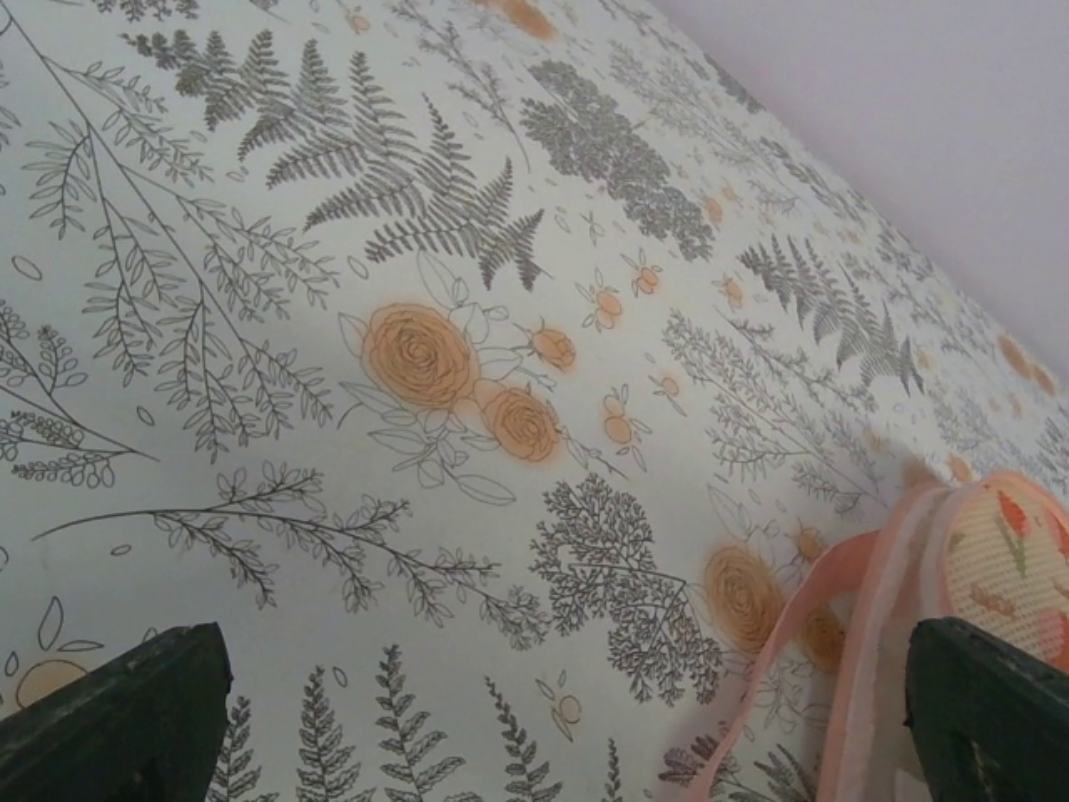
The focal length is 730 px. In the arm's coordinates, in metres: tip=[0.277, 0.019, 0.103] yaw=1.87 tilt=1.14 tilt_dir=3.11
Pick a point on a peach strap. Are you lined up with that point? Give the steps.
Peach strap: at (839, 568)
Going straight down, the gripper lands at: (314, 756)
Error right in the image: about 0.197 m
Error up in the image: about 0.083 m
Image right, in the arm's axes = (cos(yaw), sin(yaw)) = (cos(1.87), sin(1.87)) = (-0.295, 0.956)
Image up, in the arm's axes = (-sin(yaw), cos(yaw)) = (-0.956, -0.295)
Move = error right * image right + error up * image up = 0.197 * (-0.295, 0.956) + 0.083 * (-0.956, -0.295) = (-0.137, 0.164) m
New position = tip + move = (0.277, 0.019) + (-0.137, 0.164) = (0.140, 0.183) m
Distance to move = sqrt((-0.137)^2 + 0.164^2) = 0.214 m
Lined up (within 0.02 m)? 0.214 >= 0.02, so no
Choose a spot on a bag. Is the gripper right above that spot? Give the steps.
Bag: at (981, 558)
Going straight down, the gripper lands at: (314, 756)
Error right in the image: about 0.215 m
Error up in the image: about 0.075 m
Image right, in the arm's axes = (cos(yaw), sin(yaw)) = (cos(1.87), sin(1.87)) = (-0.295, 0.956)
Image up, in the arm's axes = (-sin(yaw), cos(yaw)) = (-0.956, -0.295)
Move = error right * image right + error up * image up = 0.215 * (-0.295, 0.956) + 0.075 * (-0.956, -0.295) = (-0.135, 0.183) m
New position = tip + move = (0.277, 0.019) + (-0.135, 0.183) = (0.142, 0.202) m
Distance to move = sqrt((-0.135)^2 + 0.183^2) = 0.227 m
Lined up (within 0.02 m)? 0.227 >= 0.02, so no
